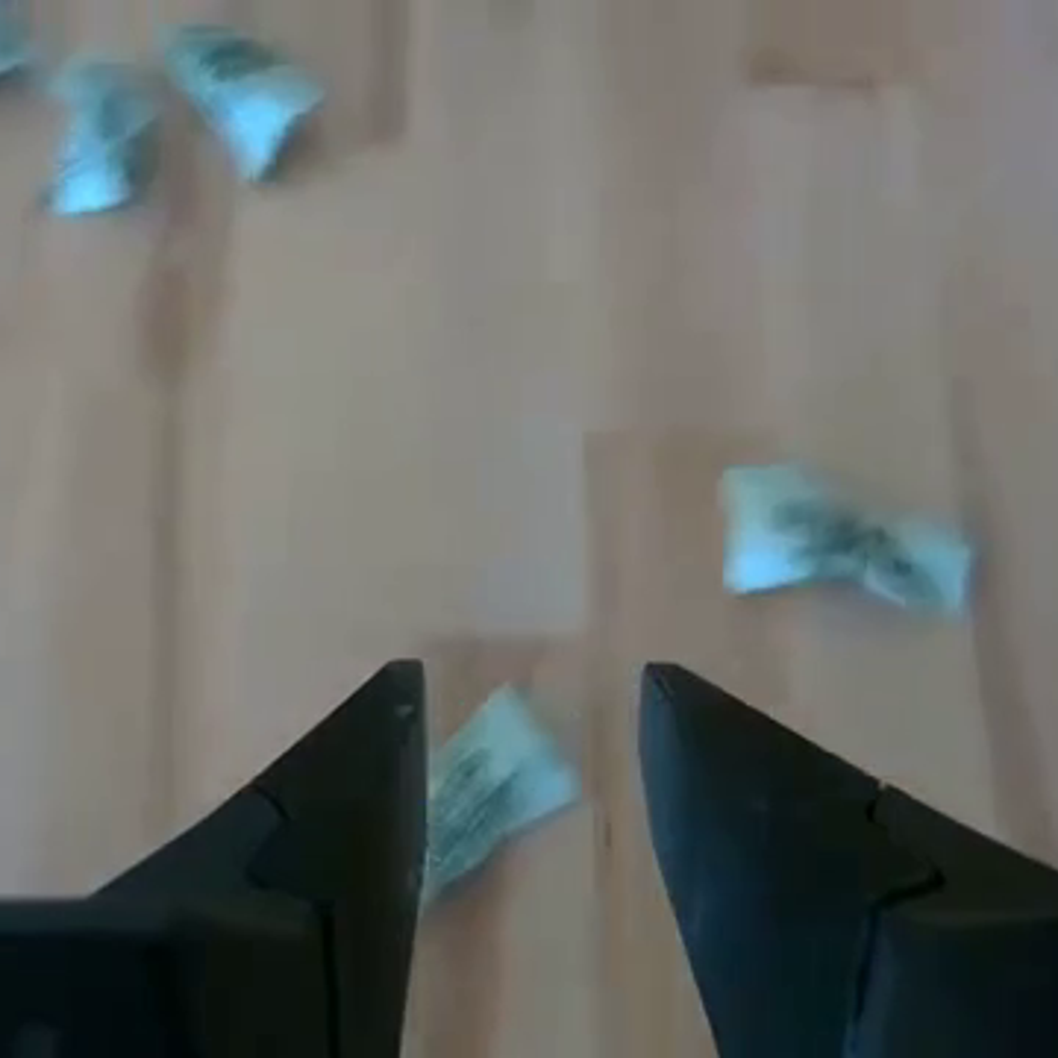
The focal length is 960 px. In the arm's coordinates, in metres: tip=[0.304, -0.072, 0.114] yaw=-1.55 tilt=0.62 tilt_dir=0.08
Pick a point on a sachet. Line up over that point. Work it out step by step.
Sachet: at (495, 792)
Where the gripper would land: (516, 751)
Error right in the picture ≈ -0.005 m
Error up in the picture ≈ -0.009 m
Picture right, in the arm's axes = (cos(yaw), sin(yaw)) = (cos(-1.55), sin(-1.55)) = (0.021, -1.000)
Picture up, in the arm's axes = (-sin(yaw), cos(yaw)) = (1.000, 0.021)
Move = error right × picture right + error up × picture up = -0.005 × (0.021, -1.000) + (-0.009) × (1.000, 0.021) = (-0.009, 0.005) m
New position = tip + move = (0.304, -0.072) + (-0.009, 0.005) = (0.295, -0.067) m
Length of the move = √((-0.009)² + 0.005²) = 0.010 m
Lined up already (within 0.02 m)? 0.010 < 0.02, so yes
